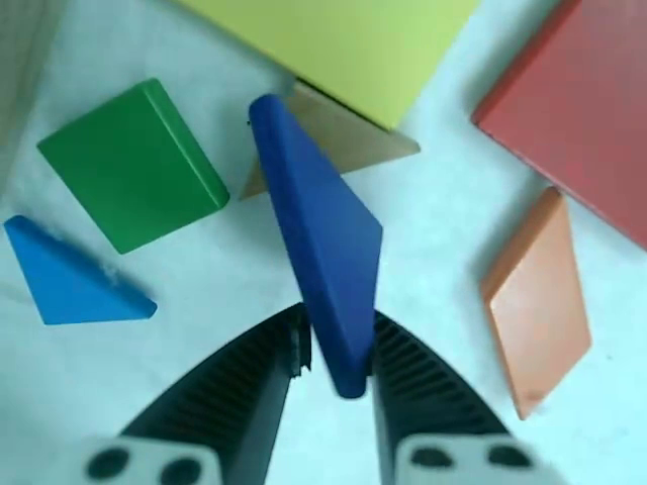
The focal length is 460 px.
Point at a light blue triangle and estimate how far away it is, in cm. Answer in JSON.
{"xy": [71, 284], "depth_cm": 13.3}
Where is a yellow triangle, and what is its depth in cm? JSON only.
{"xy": [344, 41], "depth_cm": 10.4}
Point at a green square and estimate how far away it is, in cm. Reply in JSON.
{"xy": [132, 167], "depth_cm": 11.6}
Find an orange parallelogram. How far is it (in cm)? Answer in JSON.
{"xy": [536, 297], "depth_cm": 12.7}
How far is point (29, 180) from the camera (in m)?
0.13
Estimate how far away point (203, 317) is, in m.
0.15
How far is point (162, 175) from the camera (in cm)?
11.7
